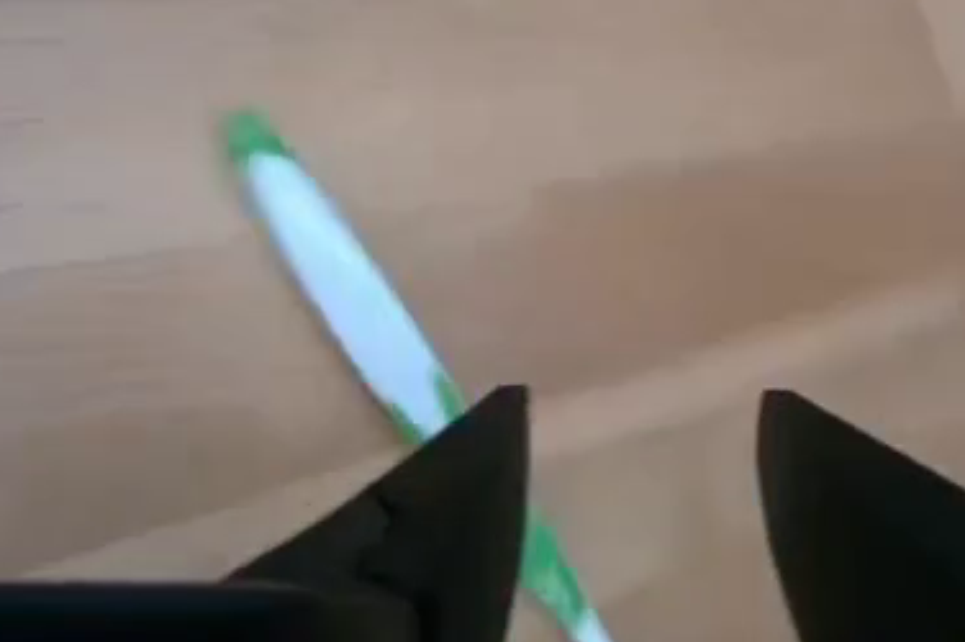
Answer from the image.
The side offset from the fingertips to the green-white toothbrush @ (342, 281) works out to 0.054 m left.
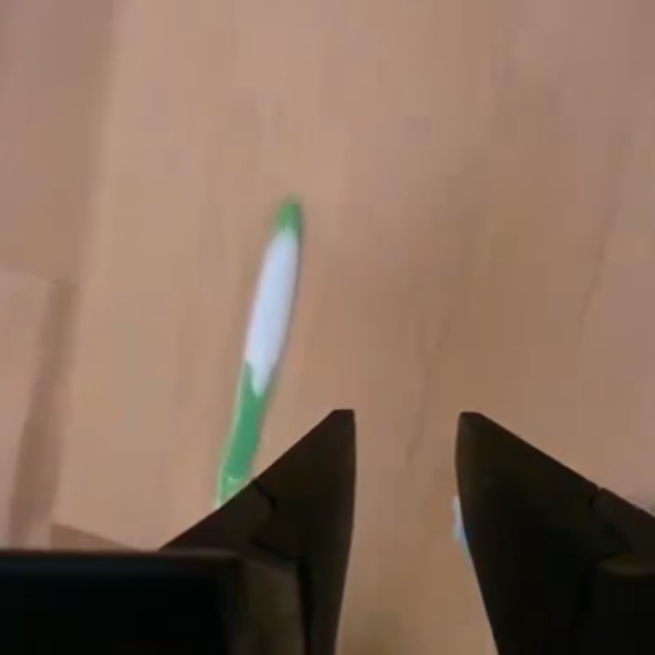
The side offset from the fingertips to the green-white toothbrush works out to 0.036 m left.
